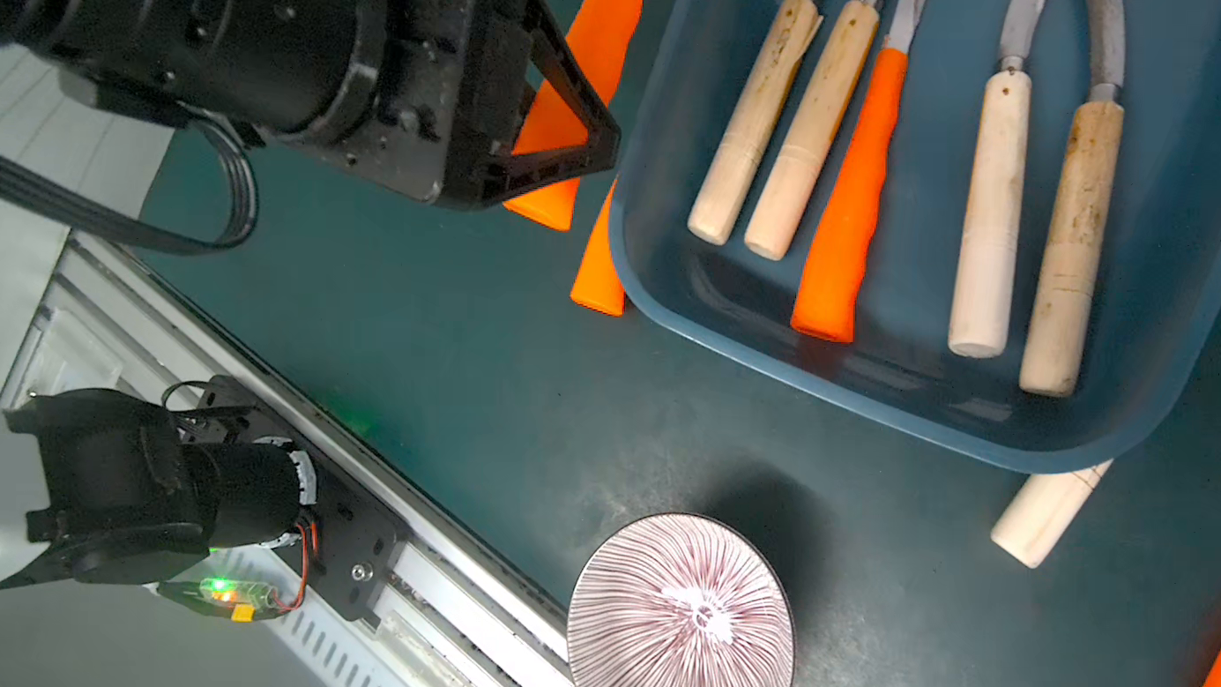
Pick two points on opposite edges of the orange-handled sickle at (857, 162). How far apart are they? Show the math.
Actual size ≈ 14.7 cm
Edge pixels: (820, 337), (881, 52)
Size in pixels = sqrt((881 - 820)^2 + (337 - 52)^2) = 291 px
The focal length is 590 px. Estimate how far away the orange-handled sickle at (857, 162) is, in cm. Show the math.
Depth = focal length * actual size / size in pixels = 590 * 14.7 / 291 = 29.8 cm
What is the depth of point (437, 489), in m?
0.390
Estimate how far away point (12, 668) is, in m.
0.492
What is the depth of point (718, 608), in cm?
31.9
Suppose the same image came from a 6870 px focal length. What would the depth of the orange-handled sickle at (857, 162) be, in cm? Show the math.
Depth = focal length * actual size / size in pixels = 6870 * 14.7 / 291 = 347.0 cm
